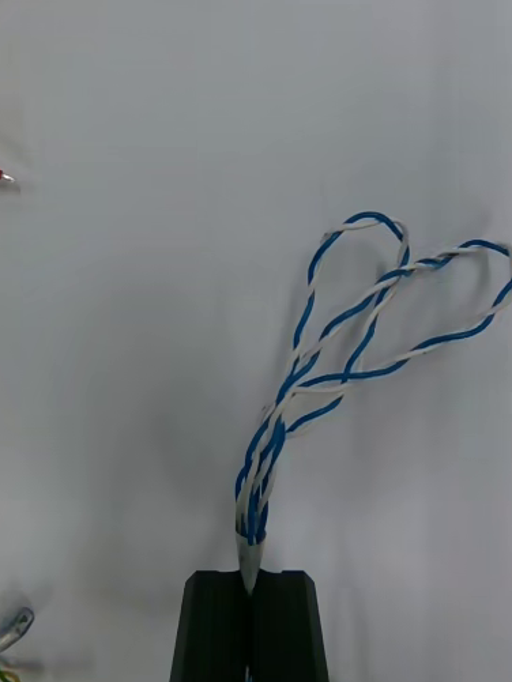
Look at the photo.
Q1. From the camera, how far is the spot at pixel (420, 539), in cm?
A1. about 12.4 cm

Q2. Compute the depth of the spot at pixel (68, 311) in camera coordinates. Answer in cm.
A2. about 11.6 cm

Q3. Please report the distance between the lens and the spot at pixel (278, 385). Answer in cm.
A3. about 11.7 cm

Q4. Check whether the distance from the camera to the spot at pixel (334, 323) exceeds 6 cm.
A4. yes

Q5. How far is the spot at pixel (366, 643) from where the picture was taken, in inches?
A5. about 5.1 in

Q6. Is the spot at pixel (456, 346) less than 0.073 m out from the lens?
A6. no

